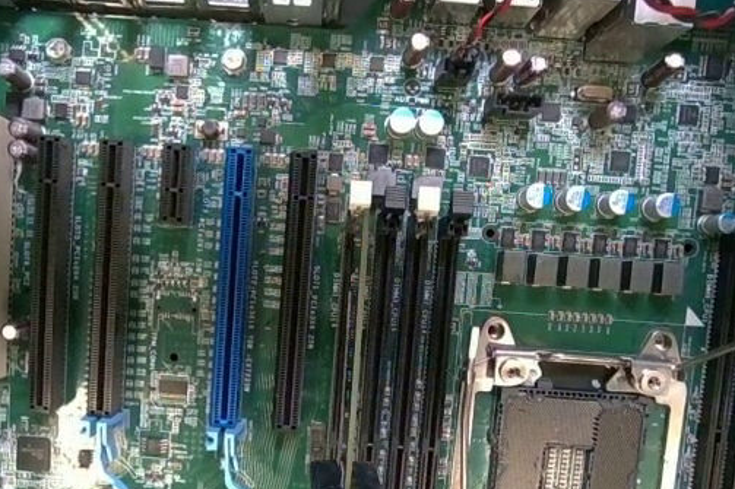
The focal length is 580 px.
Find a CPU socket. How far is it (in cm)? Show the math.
Location: (569, 469)
Edge pixels: (456, 439), (678, 457)
Span in pixels = √((678 − 456)² + (457 − 439)²) = 223 px
True span ≈ 7.7 cm
Distance from the camera = focal length × true span / span in pixels = 580 × 7.7 / 223 = 20.0 cm
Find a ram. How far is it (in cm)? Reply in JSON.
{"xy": [357, 311], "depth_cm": 18.8}
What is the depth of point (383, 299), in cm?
18.9
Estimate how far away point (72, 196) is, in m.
0.190
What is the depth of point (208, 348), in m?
0.195
